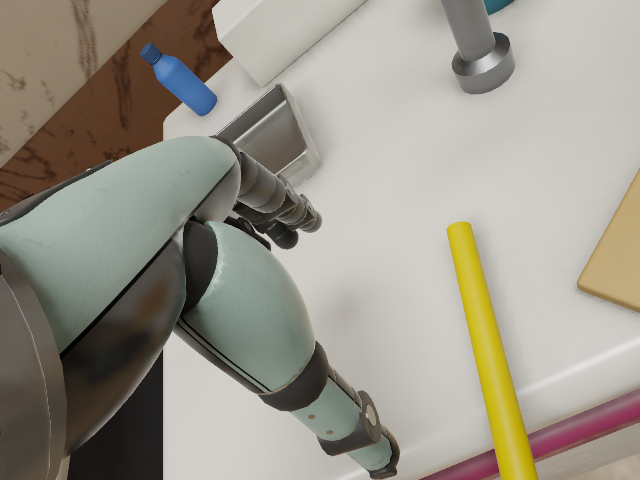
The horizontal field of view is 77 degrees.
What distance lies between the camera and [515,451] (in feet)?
0.678

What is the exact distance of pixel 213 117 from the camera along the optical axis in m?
0.621

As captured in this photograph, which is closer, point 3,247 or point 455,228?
point 3,247

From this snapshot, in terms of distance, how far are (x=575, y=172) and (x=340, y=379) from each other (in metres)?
0.241

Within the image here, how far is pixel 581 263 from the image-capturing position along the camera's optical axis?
24.5 centimetres

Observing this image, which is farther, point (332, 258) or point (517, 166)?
point (332, 258)

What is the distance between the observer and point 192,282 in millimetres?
85

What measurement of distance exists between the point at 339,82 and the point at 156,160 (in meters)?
0.418

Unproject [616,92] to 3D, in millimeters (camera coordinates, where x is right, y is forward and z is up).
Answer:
(209, 281, 104)

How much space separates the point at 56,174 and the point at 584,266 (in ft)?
3.780

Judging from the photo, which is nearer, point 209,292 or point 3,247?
point 3,247

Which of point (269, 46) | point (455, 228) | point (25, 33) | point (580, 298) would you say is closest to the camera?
point (580, 298)

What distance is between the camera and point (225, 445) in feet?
1.084

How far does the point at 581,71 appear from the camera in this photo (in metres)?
0.304

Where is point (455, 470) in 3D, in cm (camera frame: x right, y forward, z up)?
(9.2, 27.2, -15.7)

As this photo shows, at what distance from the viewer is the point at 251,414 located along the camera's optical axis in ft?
1.083

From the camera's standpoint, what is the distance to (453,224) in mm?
285

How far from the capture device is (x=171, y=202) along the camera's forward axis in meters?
0.086

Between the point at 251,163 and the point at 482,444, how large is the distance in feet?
0.710

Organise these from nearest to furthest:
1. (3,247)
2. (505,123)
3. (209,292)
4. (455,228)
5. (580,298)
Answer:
(3,247)
(209,292)
(580,298)
(455,228)
(505,123)

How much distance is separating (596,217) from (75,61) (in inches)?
38.72

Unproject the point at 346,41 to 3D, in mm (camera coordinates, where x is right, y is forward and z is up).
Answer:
(34, 507, 252)

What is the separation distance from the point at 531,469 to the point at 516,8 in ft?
1.241
